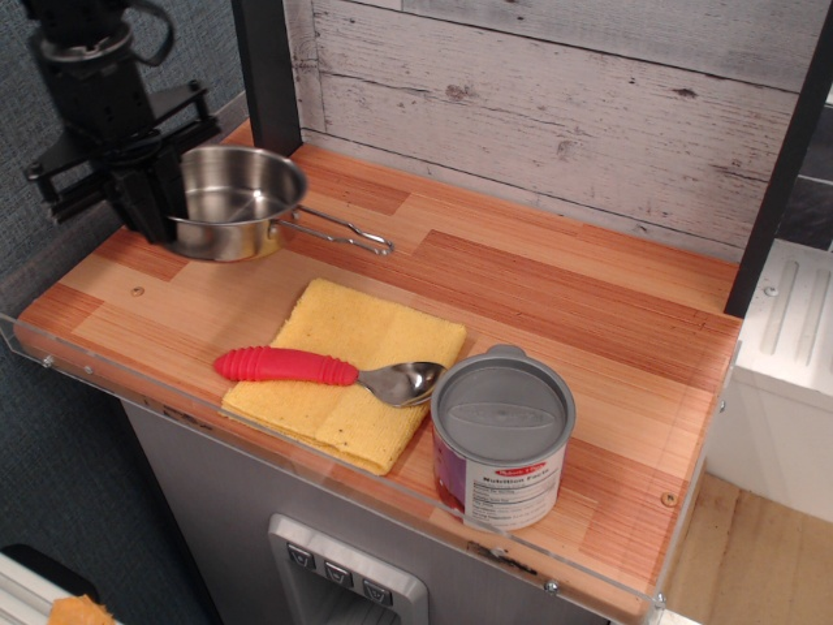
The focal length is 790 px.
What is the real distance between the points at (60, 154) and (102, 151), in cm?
1.9
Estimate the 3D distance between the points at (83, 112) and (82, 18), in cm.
4.7
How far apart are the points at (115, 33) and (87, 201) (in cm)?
8.2
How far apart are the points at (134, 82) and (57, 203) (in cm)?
6.8
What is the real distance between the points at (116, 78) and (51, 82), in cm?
4.0
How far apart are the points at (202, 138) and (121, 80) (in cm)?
6.1
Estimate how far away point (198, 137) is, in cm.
42.0
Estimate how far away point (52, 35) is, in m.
0.345
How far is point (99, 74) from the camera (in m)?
0.358
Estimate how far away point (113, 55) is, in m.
0.350
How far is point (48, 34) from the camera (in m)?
0.345
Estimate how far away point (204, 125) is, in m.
0.420
